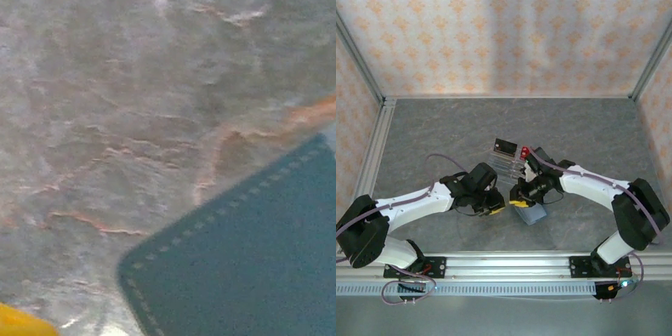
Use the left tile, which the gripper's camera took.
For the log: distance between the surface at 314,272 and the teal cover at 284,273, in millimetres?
~9 mm

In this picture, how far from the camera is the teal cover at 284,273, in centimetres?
~10.6 cm

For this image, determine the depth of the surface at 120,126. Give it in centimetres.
~17.3 cm

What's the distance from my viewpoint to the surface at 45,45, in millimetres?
~179 mm

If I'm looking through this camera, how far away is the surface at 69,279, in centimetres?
~25.1 cm

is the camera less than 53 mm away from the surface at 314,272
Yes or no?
No

